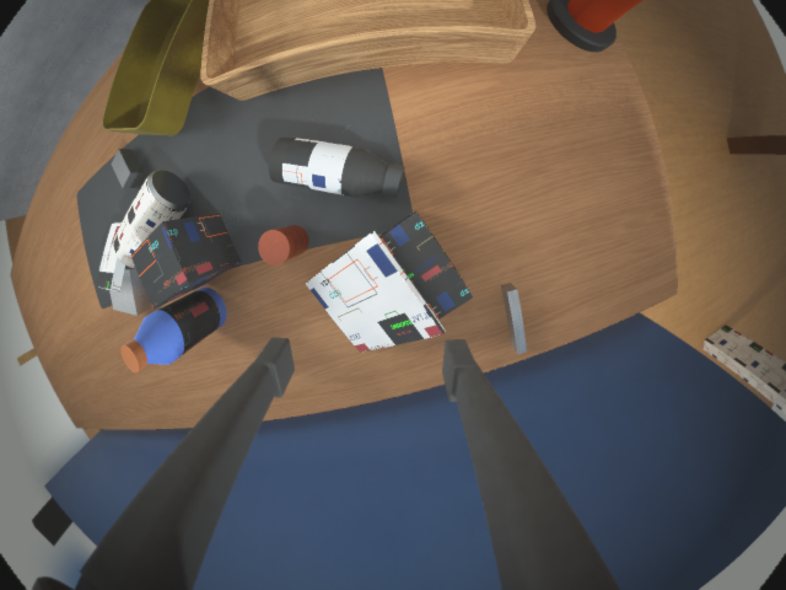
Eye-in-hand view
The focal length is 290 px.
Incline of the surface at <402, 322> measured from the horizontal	35 deg
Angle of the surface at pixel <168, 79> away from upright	0 deg
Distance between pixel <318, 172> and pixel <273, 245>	7.7 cm
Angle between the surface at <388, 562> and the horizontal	90 deg
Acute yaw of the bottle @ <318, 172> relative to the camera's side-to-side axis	14 deg
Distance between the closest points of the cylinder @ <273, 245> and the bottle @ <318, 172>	4.1 cm
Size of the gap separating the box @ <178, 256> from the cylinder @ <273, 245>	5.9 cm
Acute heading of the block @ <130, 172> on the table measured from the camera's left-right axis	51 deg
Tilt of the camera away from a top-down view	18 deg
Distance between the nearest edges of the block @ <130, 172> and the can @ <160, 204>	5.2 cm
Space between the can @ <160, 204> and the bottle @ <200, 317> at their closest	7.5 cm
